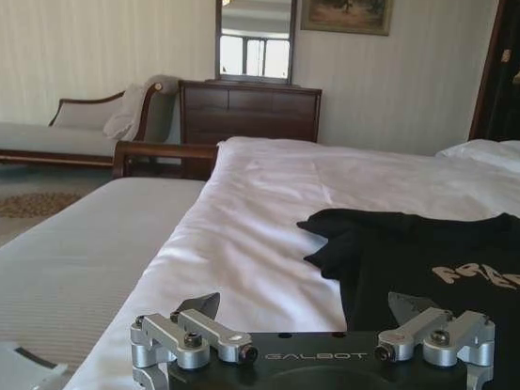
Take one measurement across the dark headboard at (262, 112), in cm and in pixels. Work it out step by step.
True size ≈ 113.3 cm
Edges: (181, 112), (319, 112)
Apparent size = 319 - 181 = 138 px
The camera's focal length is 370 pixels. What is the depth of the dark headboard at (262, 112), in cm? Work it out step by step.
Distance from the camera = focal length · true size / apparent size = 370 · 113.3 / 138 = 303.8 cm
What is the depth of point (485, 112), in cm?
342.6
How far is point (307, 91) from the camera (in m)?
3.005
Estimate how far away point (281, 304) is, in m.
0.408
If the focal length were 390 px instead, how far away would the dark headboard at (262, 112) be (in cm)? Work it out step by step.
Distance from the camera = focal length · true size / apparent size = 390 · 113.3 / 138 = 320.2 cm
